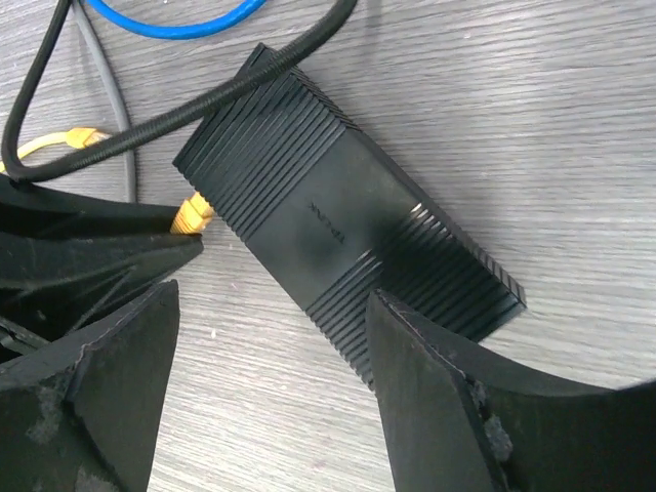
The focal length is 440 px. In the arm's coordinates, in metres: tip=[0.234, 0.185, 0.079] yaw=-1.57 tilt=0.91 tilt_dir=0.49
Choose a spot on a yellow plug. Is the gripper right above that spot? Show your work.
Yellow plug: at (193, 217)
Where the gripper would land: (314, 280)
Error right in the picture ≈ -0.065 m
Error up in the picture ≈ 0.023 m
Picture right, in the arm's axes = (cos(yaw), sin(yaw)) = (cos(-1.57), sin(-1.57)) = (0.001, -1.000)
Picture up, in the arm's axes = (-sin(yaw), cos(yaw)) = (1.000, 0.001)
Move = error right × picture right + error up × picture up = -0.065 × (0.001, -1.000) + 0.023 × (1.000, 0.001) = (0.023, 0.065) m
Goal = tip + move = (0.234, 0.185) + (0.023, 0.065) = (0.257, 0.250) m
Length of the move = √(0.023² + 0.065²) = 0.069 m
Lined up (within 0.02 m)? 0.069 ≥ 0.02, so no
